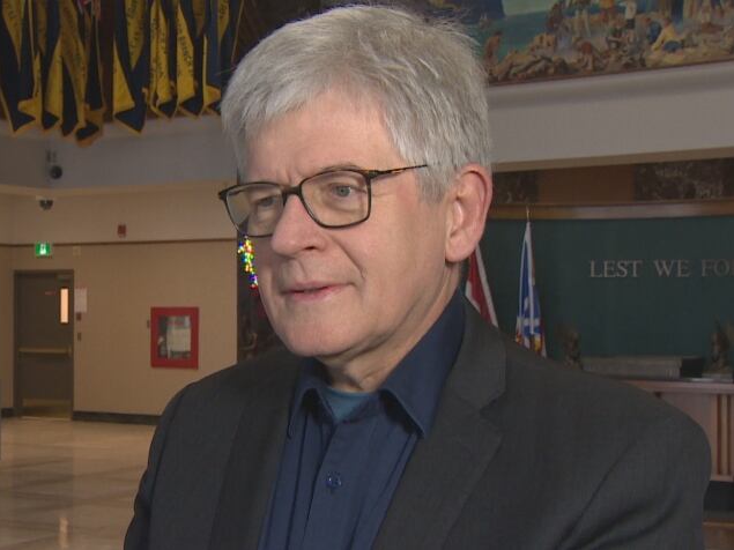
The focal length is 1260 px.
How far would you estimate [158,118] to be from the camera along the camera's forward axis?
1492 cm

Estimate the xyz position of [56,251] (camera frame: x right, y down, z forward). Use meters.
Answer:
(-4.91, -0.37, 19.79)

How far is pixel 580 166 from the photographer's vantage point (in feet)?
43.1

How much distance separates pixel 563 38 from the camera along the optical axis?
38.0 ft

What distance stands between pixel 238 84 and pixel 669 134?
10053mm

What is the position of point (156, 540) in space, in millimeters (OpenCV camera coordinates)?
(-283, 357, 1692)

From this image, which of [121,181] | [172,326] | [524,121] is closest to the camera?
[524,121]

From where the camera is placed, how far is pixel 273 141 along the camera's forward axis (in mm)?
1484

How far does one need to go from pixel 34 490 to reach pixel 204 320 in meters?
6.24

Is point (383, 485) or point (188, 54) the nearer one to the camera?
point (383, 485)

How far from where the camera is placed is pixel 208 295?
18.3 m

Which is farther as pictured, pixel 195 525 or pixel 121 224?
pixel 121 224

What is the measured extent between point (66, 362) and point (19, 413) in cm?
143

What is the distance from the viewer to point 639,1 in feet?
37.0

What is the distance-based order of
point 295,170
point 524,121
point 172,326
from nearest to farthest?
point 295,170 → point 524,121 → point 172,326

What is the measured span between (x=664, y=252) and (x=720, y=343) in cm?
161

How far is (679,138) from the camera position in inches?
437

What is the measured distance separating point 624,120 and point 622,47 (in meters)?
0.66

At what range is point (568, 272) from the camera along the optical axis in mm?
13622

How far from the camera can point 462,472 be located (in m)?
1.50

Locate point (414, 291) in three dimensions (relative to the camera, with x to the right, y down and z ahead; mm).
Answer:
(58, 20, 1536)

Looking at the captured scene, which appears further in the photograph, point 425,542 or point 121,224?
point 121,224

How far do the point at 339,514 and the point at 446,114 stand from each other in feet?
1.66
